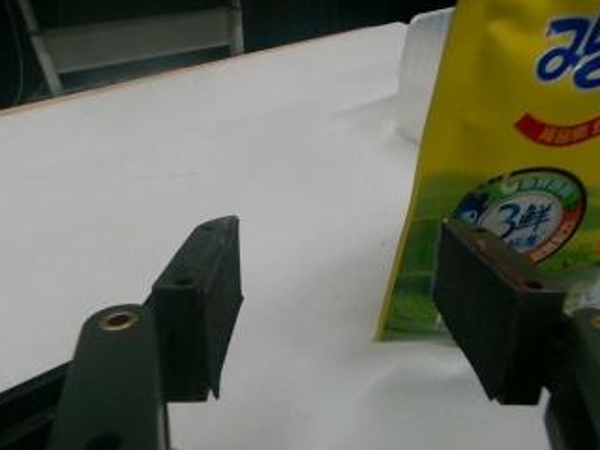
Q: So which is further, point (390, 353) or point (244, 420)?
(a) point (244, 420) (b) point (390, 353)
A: b
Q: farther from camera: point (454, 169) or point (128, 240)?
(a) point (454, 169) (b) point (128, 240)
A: b
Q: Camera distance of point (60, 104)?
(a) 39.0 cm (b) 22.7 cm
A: a
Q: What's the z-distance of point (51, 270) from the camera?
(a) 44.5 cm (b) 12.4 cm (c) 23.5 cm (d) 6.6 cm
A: c
